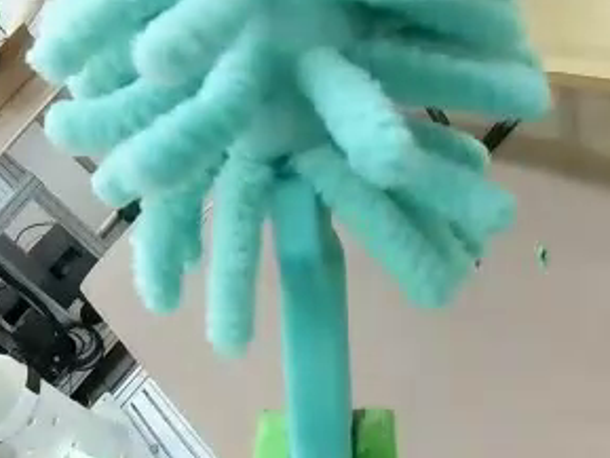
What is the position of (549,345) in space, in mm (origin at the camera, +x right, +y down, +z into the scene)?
(206, 97, 614)

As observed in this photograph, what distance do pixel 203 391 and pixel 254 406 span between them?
9.1 cm

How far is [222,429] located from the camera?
0.793 meters

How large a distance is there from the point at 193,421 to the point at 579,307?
442 mm

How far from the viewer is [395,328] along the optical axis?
0.739m

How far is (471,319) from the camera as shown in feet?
2.257

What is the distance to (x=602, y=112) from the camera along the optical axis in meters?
0.757

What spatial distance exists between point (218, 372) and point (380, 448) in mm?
749

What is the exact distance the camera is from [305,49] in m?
0.097

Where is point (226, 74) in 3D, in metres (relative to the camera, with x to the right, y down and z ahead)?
(-0.010, -0.020, 0.096)

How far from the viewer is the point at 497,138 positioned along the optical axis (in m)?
0.835

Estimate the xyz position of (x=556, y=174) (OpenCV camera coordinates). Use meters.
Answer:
(0.253, -0.057, 0.743)

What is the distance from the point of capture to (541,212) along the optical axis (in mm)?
722

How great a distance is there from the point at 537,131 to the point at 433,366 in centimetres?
29.5

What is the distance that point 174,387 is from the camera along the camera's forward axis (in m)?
0.895

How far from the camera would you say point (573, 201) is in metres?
0.703
